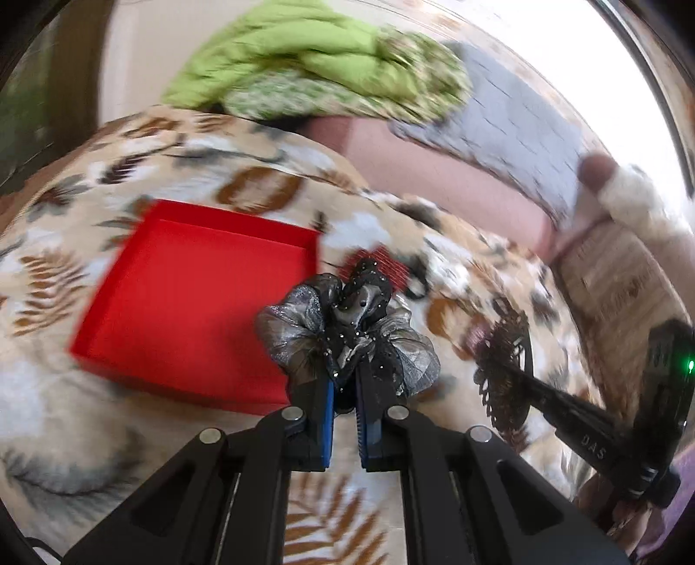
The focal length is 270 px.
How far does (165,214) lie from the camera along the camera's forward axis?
11.79 inches

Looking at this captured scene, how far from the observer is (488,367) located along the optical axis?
0.182 m

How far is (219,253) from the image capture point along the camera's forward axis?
30.9 centimetres

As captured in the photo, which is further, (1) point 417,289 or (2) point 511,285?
(2) point 511,285

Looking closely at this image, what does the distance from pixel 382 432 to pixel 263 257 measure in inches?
11.63

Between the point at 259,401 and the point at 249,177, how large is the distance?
1.146 ft

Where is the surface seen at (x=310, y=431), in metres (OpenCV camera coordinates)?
(-0.011, 0.043, 0.075)

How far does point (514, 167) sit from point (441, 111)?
0.832 ft

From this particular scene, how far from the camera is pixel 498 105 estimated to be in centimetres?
48.5

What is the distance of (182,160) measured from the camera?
37.9 centimetres

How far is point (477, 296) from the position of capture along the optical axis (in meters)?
0.456

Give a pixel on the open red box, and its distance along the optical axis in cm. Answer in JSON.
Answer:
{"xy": [191, 300], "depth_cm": 25.5}

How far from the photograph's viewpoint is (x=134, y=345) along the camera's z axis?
0.195 metres

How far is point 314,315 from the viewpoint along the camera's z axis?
12.9cm

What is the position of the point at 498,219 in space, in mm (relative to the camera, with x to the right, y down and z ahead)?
(414, -196, 620)

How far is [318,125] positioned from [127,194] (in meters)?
0.415

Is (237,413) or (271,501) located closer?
(271,501)

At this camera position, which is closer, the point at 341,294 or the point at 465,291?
the point at 341,294
